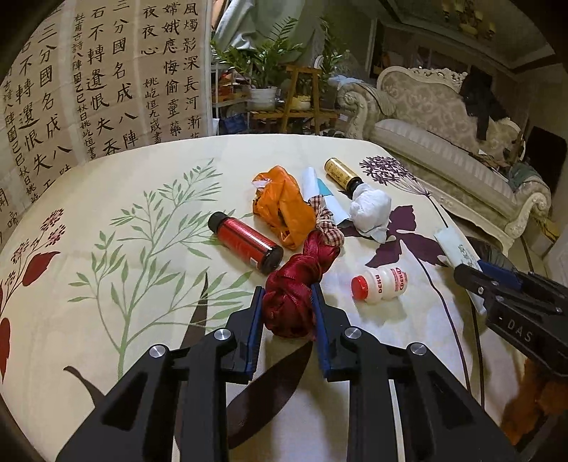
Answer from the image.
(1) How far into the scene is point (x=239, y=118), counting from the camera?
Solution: 49.5 in, roughly.
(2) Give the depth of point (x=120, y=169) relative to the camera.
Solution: Point (x=120, y=169) sits about 11.1 in away.
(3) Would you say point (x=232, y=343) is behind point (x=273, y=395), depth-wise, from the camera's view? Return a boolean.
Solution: False
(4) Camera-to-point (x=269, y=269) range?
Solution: About 6.2 in from the camera.
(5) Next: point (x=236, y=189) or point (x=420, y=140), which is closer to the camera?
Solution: The nearer one is point (x=236, y=189).
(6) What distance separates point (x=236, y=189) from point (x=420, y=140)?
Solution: About 58.0 in.
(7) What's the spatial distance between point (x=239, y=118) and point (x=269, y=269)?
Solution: Just about 55.1 in.
